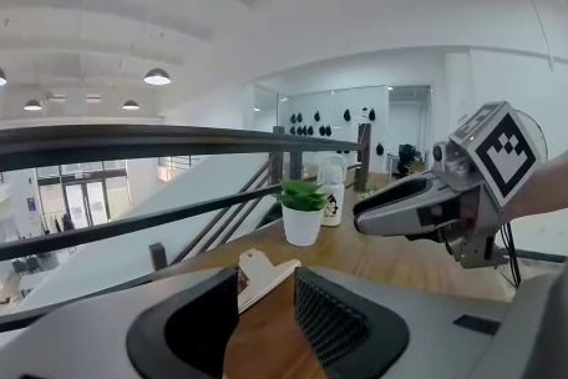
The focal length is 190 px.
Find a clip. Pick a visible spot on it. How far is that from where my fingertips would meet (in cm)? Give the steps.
Where the fingertips would meet: at (280, 260), depth ~ 11.0 cm
Clip: at (263, 272), depth ~ 31.6 cm
Ahead = object depth - fingertip depth = 31.6 - 11.0 = 20.6 cm
Right of the fingertips ~ -1.6 cm
Down from the fingertips ~ 12.5 cm
Straight-line distance = sqrt(ahead**2 + right**2 + down**2) = sqrt(20.6**2 + (-1.6)**2 + 12.5**2) = 24.1 cm
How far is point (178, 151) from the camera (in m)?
0.465
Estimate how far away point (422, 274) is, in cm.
30.0
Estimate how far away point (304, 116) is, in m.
4.753
